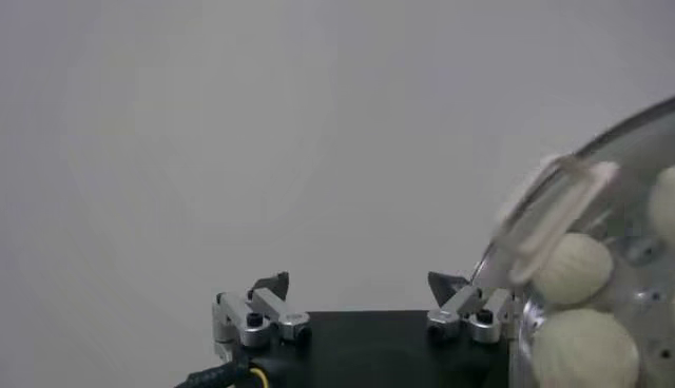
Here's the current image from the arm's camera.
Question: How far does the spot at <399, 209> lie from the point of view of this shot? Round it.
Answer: 24 in

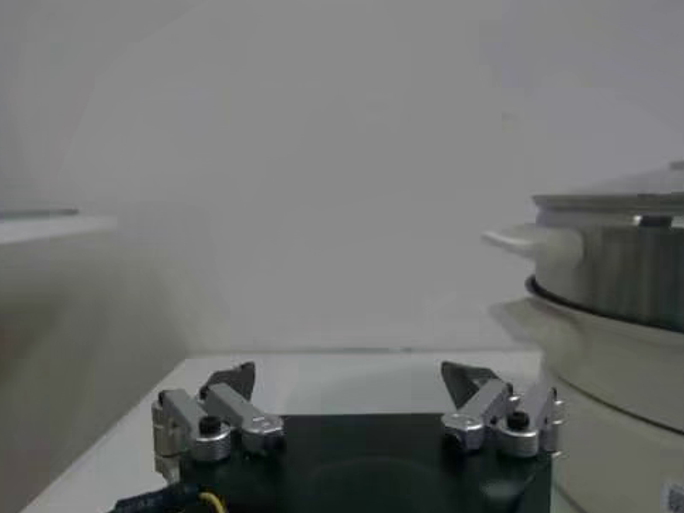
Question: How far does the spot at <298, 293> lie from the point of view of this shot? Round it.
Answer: 27 in

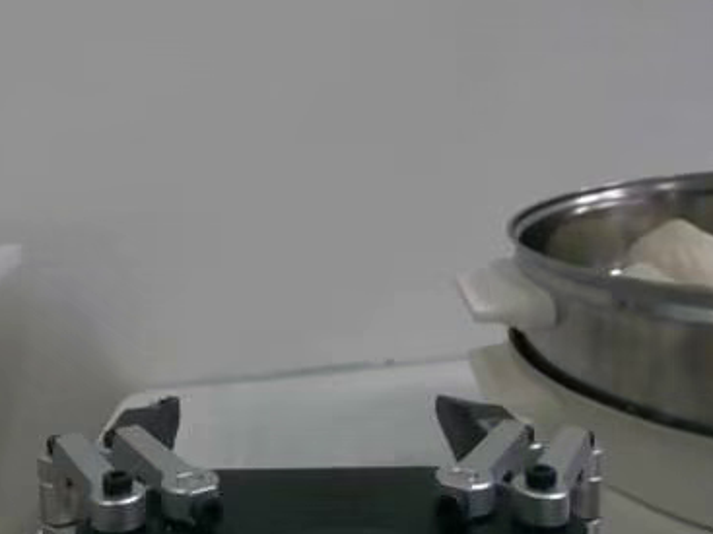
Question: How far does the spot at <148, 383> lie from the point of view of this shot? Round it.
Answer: 30 in

